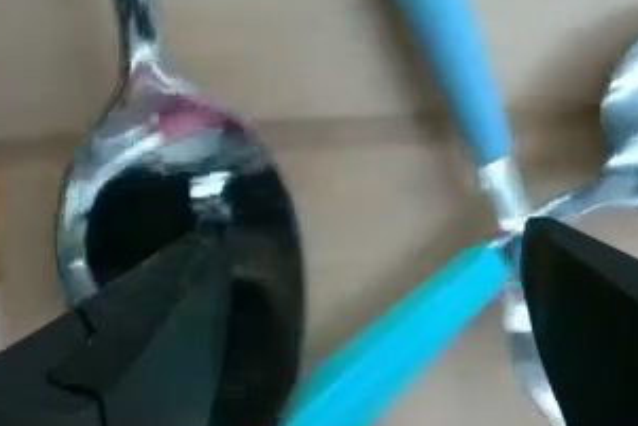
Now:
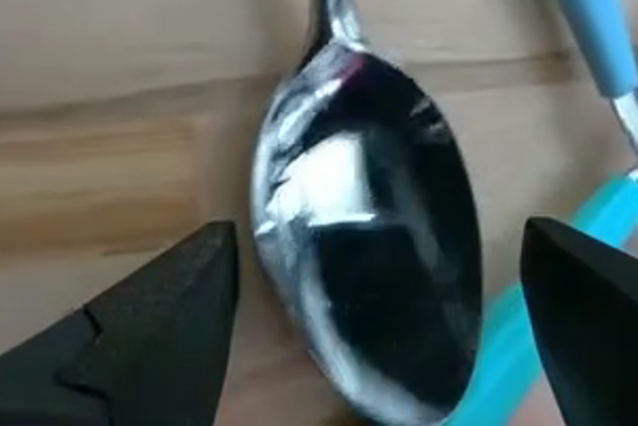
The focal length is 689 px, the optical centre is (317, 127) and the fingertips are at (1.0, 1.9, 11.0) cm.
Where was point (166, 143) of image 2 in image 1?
out of view
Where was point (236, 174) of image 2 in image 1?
[44, 229]
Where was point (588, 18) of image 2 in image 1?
[453, 74]
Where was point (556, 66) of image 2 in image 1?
[420, 128]
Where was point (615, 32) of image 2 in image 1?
[484, 91]
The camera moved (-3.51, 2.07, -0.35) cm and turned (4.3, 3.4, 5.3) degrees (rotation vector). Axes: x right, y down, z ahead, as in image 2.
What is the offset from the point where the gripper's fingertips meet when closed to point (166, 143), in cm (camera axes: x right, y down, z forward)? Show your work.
Match in image 1: out of view, so can't triangulate
Depth ≈ 10.3 cm
Right of the camera = (x - centre x) × depth / focal length = (166 - 317) × 10.3 / 689 = -2.3 cm
Down from the camera = (y - centre y) × depth / focal length = (143 - 127) × 10.3 / 689 = 0.2 cm
Offset = (right, down, depth) - fingertips = (-2.3, 0.2, 10.3) - (1.0, 1.9, 11.0) = (-3.3, -1.7, -0.7) cm
Between the fingers? no
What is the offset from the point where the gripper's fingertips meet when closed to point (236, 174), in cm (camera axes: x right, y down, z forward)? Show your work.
Match in image 1: (44, 229)
Lens distortion: small
Corrected for the turn = (44, 229) rotated by (-4.3, -3.4, -5.3) degrees = (4, 314)
Disparity in x = 4 - 236 = -232 px
Pixels from centre = 4 - 317 = -313 px
Depth = (focal length × move right - pixels from centre × move ahead) / disparity = (689 × (-3.51) - (-313) × (-0.35)) / (-232) = (-2418.39 - 109.55) / (-232) = -2527.94 / (-232) = 10.9 cm
Right of the camera = (x - centre x) × depth / focal length = (236 - 317) × 10.9 / 689 = -1.3 cm
Down from the camera = (y - centre y) × depth / focal length = (174 - 127) × 10.9 / 689 = 0.7 cm
Offset = (right, down, depth) - fingertips = (-1.3, 0.7, 10.9) - (1.0, 1.9, 11.0) = (-2.3, -1.2, -0.1) cm
Between the fingers? maybe
